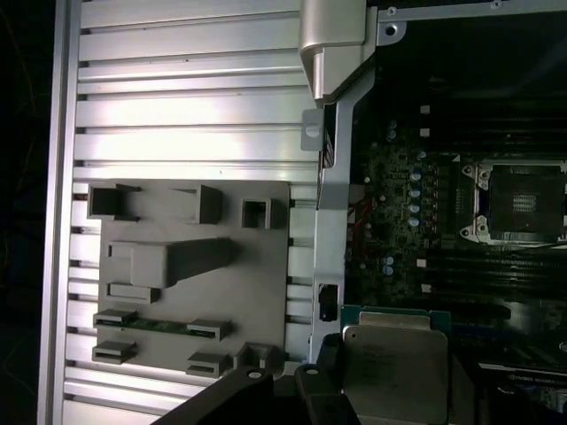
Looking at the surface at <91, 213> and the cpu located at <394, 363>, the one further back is the surface at <91, 213>.
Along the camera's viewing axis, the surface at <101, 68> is 40.8 centimeters out.
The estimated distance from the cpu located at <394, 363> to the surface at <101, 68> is 44.4 centimeters.
